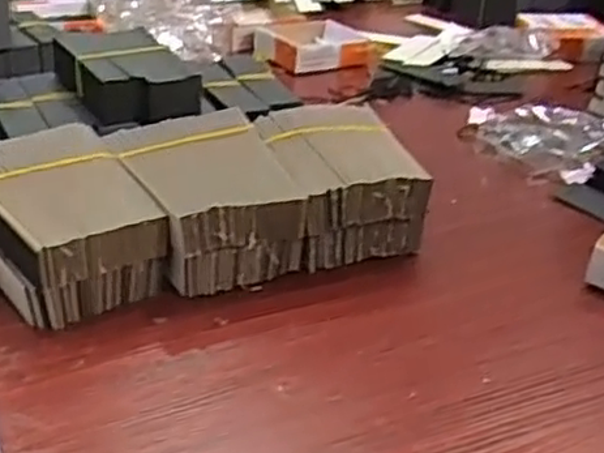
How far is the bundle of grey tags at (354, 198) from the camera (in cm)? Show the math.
Opposite edges: (326, 104), (380, 258)
True span: about 12.2 cm
Apparent span = sqrt((380 - 326)^2 + (258 - 104)^2) = 163 px
Focal length: about 820 px
Depth = focal length * true span / apparent span = 820 * 12.2 / 163 = 61.4 cm
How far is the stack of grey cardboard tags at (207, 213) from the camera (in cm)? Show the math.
Opposite edges: (178, 118), (255, 285)
True span: about 13.1 cm
Apparent span = sqrt((255 - 178)^2 + (285 - 118)^2) = 184 px
Depth = focal length * true span / apparent span = 820 * 13.1 / 184 = 58.4 cm
